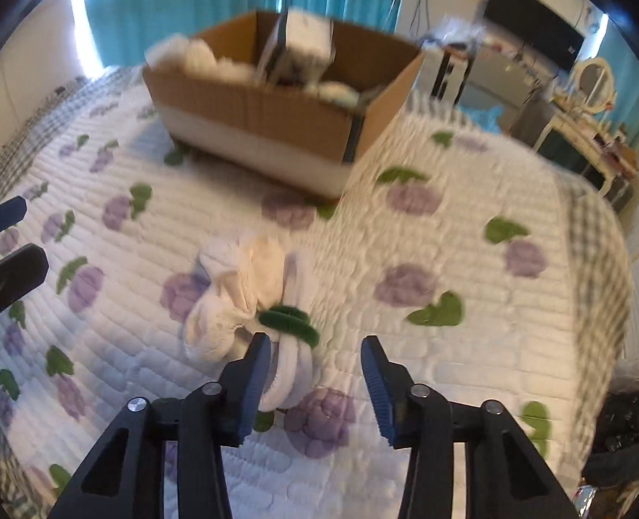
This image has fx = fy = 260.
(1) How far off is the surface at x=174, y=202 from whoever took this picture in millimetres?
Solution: About 208 mm
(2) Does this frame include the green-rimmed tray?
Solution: No
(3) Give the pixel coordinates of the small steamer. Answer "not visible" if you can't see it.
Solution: not visible
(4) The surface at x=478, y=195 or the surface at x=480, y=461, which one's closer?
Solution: The surface at x=480, y=461
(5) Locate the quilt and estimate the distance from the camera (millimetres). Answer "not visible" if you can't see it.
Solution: x=463, y=369, 129 mm
